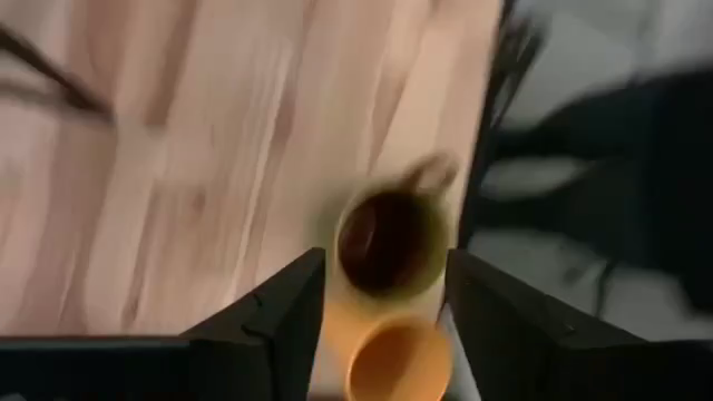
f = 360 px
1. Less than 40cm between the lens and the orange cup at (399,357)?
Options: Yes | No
Yes
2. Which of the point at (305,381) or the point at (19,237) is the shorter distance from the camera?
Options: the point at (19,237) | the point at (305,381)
the point at (305,381)
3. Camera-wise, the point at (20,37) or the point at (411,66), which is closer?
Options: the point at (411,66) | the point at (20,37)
the point at (20,37)
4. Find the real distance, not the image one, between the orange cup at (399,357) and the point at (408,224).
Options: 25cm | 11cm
11cm
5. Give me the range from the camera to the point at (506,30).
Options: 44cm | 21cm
44cm
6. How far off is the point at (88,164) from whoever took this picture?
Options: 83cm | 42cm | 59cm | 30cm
30cm
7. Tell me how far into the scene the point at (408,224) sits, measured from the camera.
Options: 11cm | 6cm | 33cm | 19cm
33cm
